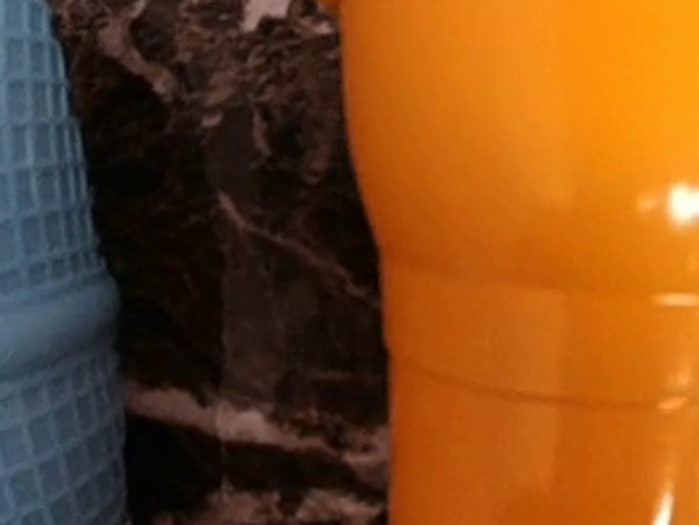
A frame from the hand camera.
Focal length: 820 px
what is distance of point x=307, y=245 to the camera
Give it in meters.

0.095 m

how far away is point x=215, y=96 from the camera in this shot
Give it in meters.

0.095 m

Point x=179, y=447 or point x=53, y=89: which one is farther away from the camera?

point x=179, y=447

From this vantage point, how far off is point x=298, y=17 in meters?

0.093 m

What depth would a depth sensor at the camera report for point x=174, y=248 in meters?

0.097 m

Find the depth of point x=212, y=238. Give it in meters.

0.096 m

